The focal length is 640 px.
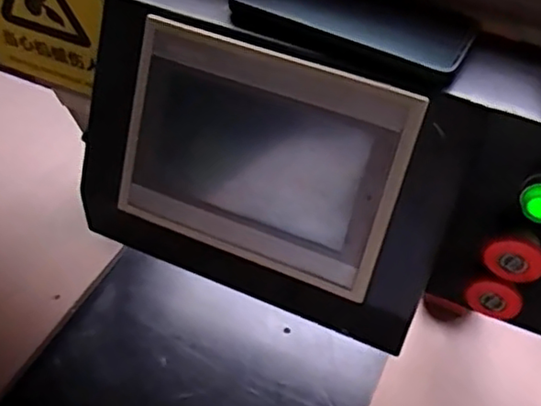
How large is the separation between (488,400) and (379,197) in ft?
1.369

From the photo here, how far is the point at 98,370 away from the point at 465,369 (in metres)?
0.430

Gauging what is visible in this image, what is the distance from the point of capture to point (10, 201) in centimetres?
91.0

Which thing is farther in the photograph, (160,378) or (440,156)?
(160,378)

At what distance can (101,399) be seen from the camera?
2.379 ft

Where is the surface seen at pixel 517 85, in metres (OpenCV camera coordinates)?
(0.158, -0.075, 0.407)

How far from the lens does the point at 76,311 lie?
0.795 metres

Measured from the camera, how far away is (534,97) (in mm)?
401

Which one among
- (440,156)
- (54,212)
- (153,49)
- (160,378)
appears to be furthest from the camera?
(54,212)

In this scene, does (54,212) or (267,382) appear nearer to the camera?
(267,382)

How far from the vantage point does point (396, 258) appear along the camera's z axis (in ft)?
1.409

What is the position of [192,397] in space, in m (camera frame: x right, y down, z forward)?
(-0.090, 0.225, 0.738)

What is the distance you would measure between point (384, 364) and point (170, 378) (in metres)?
0.255

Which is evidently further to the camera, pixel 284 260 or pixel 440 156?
pixel 284 260

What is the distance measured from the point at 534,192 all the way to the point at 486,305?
109 millimetres

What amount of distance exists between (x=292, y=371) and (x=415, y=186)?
0.431 meters

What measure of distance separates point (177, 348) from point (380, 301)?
16.09 inches

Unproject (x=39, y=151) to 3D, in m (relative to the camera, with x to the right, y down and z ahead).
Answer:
(-0.347, -0.077, 0.973)

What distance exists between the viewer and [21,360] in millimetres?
746

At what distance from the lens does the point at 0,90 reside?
103.1 centimetres

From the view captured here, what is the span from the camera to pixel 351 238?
430 millimetres

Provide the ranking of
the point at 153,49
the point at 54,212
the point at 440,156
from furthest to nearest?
the point at 54,212 → the point at 153,49 → the point at 440,156

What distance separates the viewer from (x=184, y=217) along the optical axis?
1.546 feet
